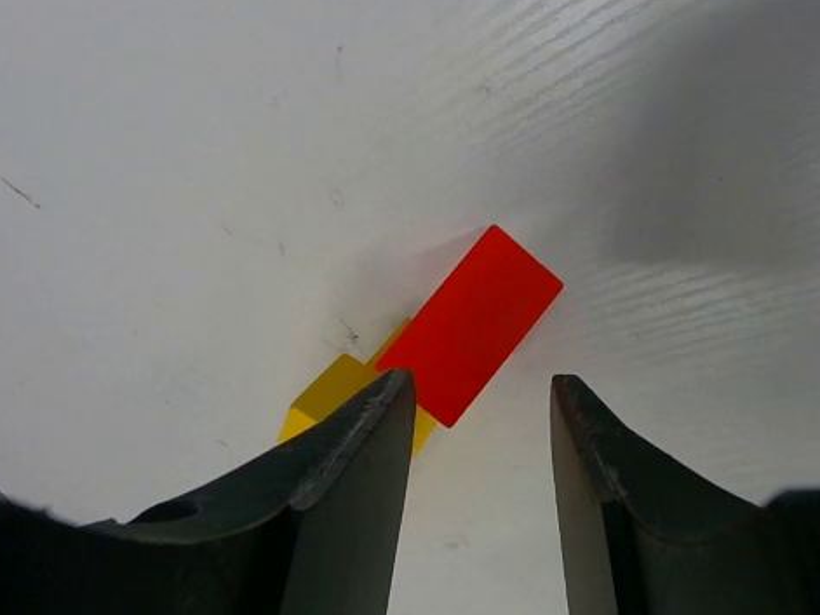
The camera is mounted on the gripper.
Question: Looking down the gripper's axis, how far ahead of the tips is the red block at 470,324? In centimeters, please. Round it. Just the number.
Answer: 2

